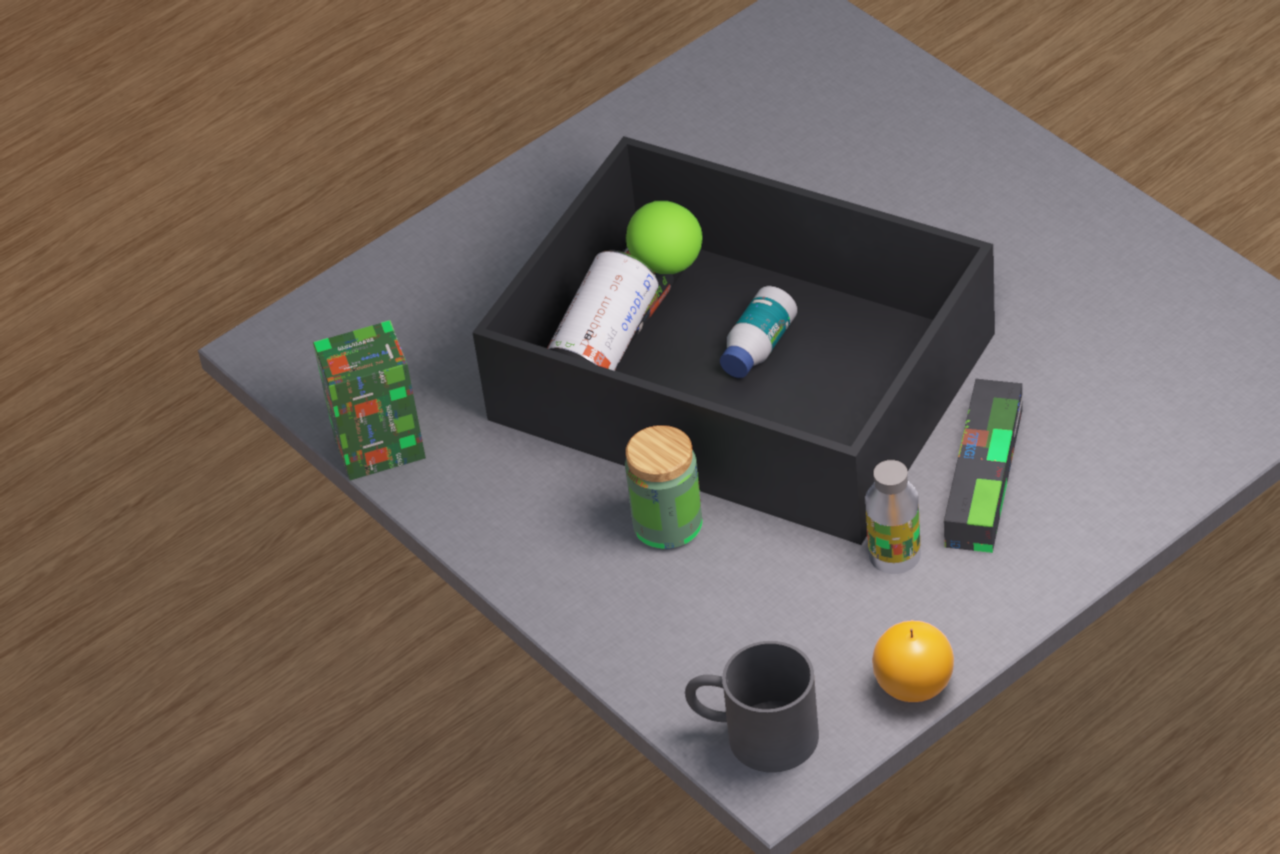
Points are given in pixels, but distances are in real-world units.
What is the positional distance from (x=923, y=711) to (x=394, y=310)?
2.429 ft

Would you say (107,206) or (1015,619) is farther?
(107,206)

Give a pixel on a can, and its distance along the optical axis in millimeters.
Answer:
[606,310], 3213 millimeters

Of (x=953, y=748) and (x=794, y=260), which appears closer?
(x=794, y=260)

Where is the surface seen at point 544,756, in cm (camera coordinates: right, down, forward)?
(-10.6, 36.6, 377.9)

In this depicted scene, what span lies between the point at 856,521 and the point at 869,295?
1.043ft

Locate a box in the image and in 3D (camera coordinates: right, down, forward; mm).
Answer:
[983,466], at (317, 36, 3137)

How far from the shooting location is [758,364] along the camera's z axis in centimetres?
330.3

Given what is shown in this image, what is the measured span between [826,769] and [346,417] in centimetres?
58.1

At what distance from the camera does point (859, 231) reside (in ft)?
10.786

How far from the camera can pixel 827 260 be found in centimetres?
334.0

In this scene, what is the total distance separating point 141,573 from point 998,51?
1362 mm

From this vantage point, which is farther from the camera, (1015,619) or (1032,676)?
(1032,676)

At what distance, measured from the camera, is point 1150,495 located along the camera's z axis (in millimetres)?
3145

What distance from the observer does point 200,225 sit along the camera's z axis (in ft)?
14.553

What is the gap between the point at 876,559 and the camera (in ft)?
10.181

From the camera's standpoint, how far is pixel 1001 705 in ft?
12.373

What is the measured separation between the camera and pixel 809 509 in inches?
123.43

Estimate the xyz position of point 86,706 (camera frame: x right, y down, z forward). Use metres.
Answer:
(-0.632, 0.319, 3.887)
